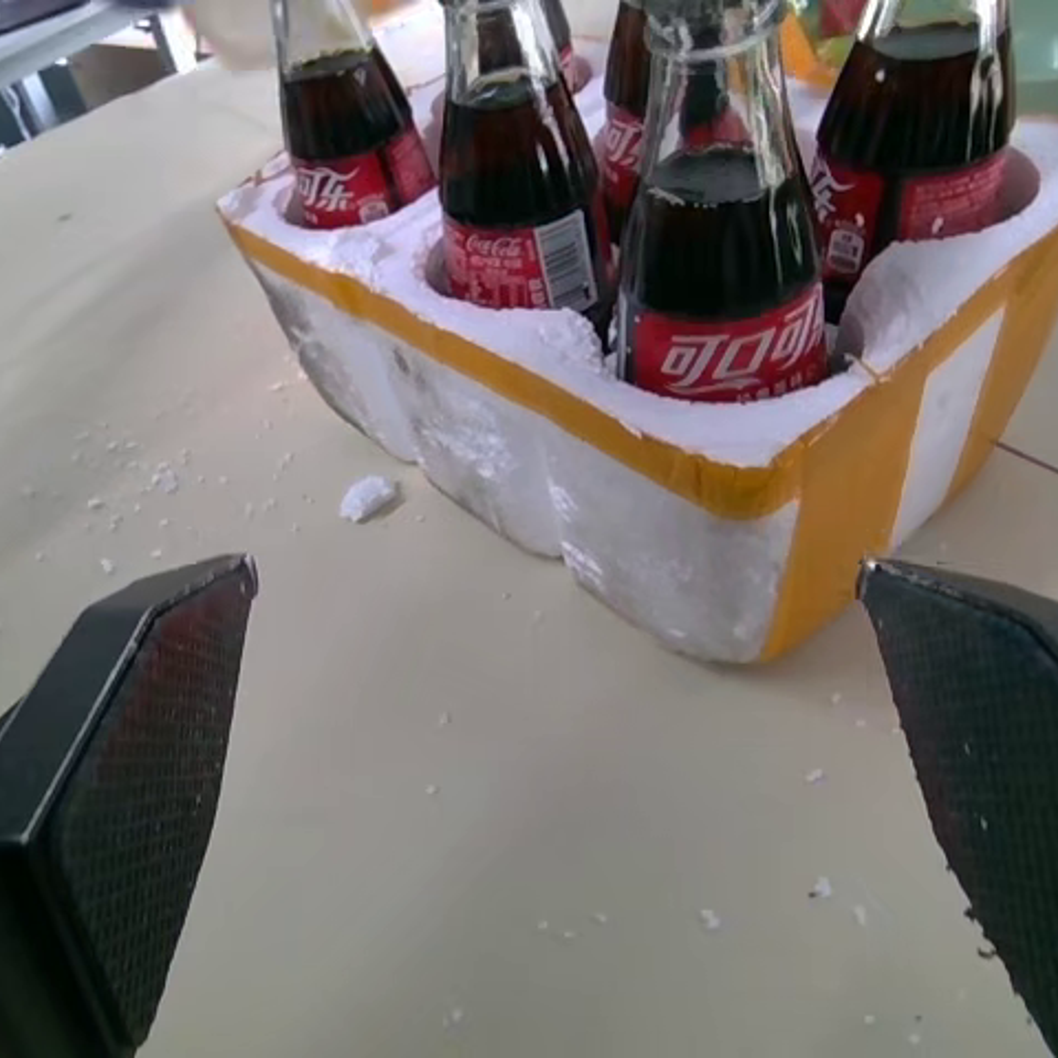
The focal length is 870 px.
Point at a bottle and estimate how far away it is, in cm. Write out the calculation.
Pixel: (358, 153)
Endpoints: (283, 116), (409, 106)
Span in pixels = √((409 − 283)² + (116 − 106)²) = 126 px
Physical span ≈ 4.4 cm
Depth = focal length × physical span ÷ span in pixels = 870 × 4.4 ÷ 126 = 30.4 cm
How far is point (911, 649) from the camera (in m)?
0.092
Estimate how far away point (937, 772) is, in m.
0.086
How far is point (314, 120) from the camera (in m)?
0.296
